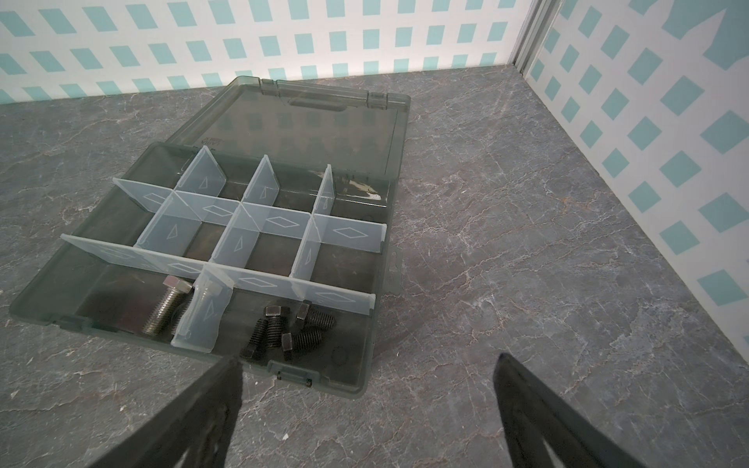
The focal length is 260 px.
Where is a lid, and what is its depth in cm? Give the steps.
Location: (305, 124)
Edge pixels: (205, 106), (404, 138)
Size in the image = sqrt((404 - 205)**2 + (138 - 106)**2) = 202 px
Actual size ~ 30.4 cm
Depth = focal length * actual size / size in the image = 260 * 30.4 / 202 = 39.1 cm
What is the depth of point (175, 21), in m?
0.419
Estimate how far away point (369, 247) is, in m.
0.282
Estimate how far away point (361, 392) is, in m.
0.185
